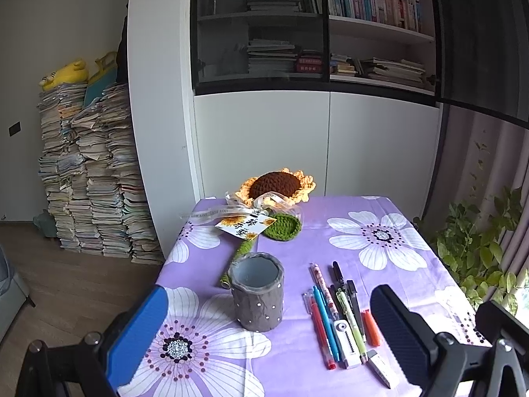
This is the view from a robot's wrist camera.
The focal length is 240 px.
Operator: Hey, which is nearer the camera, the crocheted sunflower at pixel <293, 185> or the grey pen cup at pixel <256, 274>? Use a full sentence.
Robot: Between the crocheted sunflower at pixel <293, 185> and the grey pen cup at pixel <256, 274>, the one more in the foreground is the grey pen cup.
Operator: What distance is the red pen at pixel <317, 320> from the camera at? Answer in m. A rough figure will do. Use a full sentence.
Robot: From where the picture was taken, the red pen at pixel <317, 320> is about 0.33m away.
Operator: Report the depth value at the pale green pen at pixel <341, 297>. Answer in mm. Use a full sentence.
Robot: The z-distance from the camera to the pale green pen at pixel <341, 297> is 359mm.
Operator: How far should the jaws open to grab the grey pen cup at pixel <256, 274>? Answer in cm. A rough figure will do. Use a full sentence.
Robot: To grasp the grey pen cup at pixel <256, 274>, the gripper must open about 6cm.
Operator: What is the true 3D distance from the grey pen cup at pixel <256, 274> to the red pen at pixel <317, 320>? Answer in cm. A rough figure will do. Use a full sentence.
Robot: Going straight from the grey pen cup at pixel <256, 274> to the red pen at pixel <317, 320> covers 12cm.
